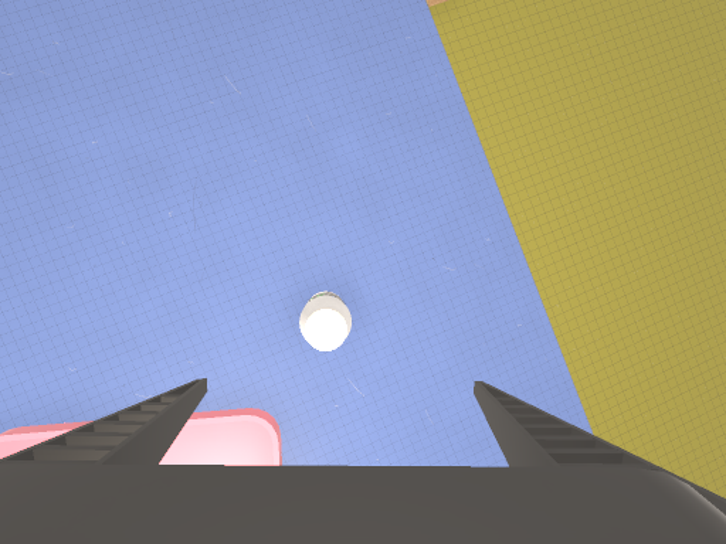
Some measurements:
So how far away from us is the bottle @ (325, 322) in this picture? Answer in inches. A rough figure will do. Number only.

10

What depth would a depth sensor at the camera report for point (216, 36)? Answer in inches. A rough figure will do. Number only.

15

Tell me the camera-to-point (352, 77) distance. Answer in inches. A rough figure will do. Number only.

15

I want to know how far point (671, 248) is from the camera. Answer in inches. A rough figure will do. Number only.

50

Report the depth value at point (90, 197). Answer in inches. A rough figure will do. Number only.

14

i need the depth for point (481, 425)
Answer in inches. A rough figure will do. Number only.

16

